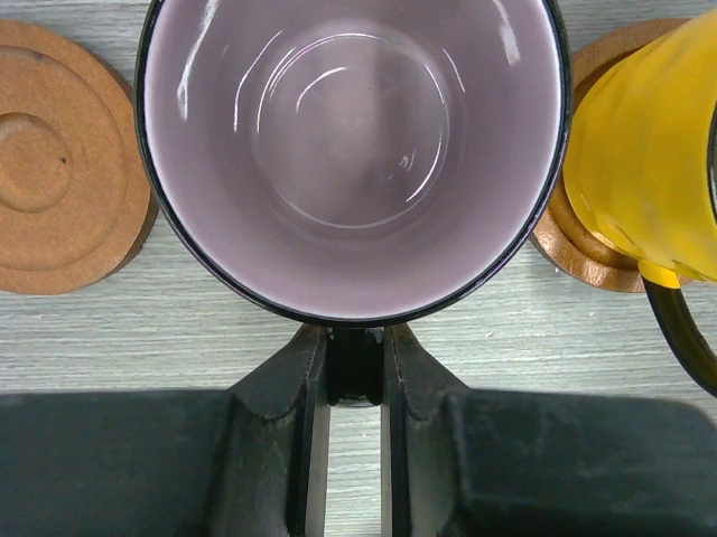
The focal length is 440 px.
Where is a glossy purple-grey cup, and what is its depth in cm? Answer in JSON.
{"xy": [352, 156], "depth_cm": 12.3}
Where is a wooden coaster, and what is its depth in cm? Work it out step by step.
Pixel: (78, 209)
Edges: (78, 46), (78, 288)
Span in the image = 288 - 46 = 242 px
Actual span ≈ 9.7 cm
Distance from the camera = focal length * actual span / span in the image = 440 * 9.7 / 242 = 17.6 cm
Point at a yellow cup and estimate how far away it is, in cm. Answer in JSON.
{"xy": [641, 189], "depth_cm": 12.2}
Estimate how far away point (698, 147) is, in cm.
9.9
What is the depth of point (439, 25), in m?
0.105
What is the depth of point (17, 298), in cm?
19.9
